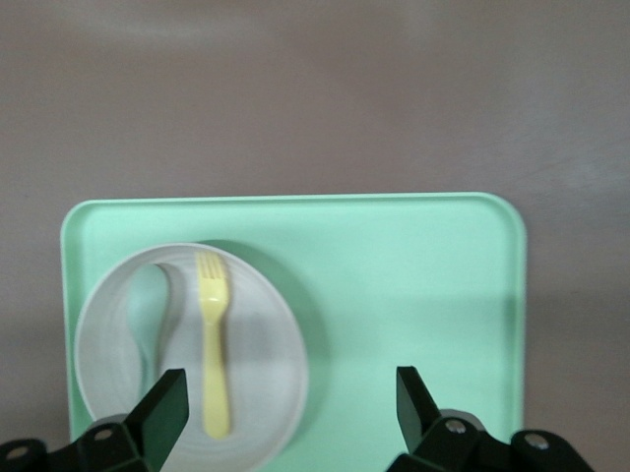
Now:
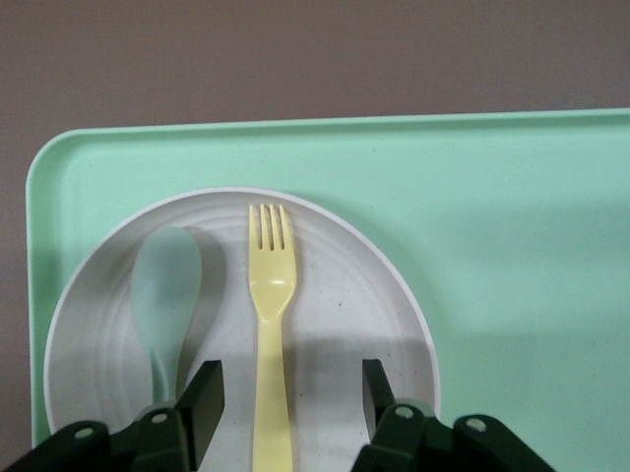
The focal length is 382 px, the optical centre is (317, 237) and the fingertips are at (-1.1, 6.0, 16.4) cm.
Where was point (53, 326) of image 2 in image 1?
[79, 327]
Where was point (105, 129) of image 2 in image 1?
[109, 201]
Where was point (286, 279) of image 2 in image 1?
[219, 298]
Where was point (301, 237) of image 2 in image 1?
[230, 271]
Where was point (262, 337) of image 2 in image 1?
[206, 333]
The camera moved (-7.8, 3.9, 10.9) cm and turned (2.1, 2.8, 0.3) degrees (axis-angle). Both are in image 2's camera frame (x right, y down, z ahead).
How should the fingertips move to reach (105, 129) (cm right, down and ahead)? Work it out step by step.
In image 1: (109, 201)
Lens distortion: small
Without the rotation = (109, 201) rotated by (-2.1, -2.8, -0.3) degrees = (85, 215)
Shift in y = 215 - 129 = 86 px
Pixels from centre = 215 - 237 = -22 px
Depth = (focal length * move down - pixels from centre * move ahead) / shift = (382 * 3.9 - (-22) * 10.9) / 86 = (1489.8 - (-239.8)) / 86 = 1729.6 / 86 = 20.1 cm
Right of the camera ≈ -11.3 cm
Down from the camera ≈ -5.8 cm
From the fingertips = (right, down, depth) - fingertips = (-11.3, -5.8, 20.1) - (-1.1, 6.0, 16.4) = (-10.2, -11.8, 3.7) cm
Is that point where the fingertips would close? no
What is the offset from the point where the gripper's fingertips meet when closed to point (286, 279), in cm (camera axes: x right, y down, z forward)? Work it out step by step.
In image 1: (219, 298)
Lens distortion: small
Without the rotation = (219, 298) rotated by (-2.1, -2.8, -0.3) degrees = (198, 314)
Shift in x = 198 - 286 = -88 px
Pixels from centre = 198 - 317 = -119 px
Depth = (focal length * move right - pixels from centre * move ahead) / shift = (382 * (-7.8) - (-119) * 10.9) / (-88) = (-2979.6 - (-1297.1)) / (-88) = -1682.5 / (-88) = 19.1 cm
Right of the camera = (x - centre x) * depth / focal length = (286 - 317) * 19.1 / 382 = -1.6 cm
Down from the camera = (y - centre y) * depth / focal length = (279 - 237) * 19.1 / 382 = 2.1 cm
From the fingertips = (right, down, depth) - fingertips = (-1.6, 2.1, 19.1) - (-1.1, 6.0, 16.4) = (-0.5, -3.9, 2.7) cm
Is that point where the fingertips would close? no
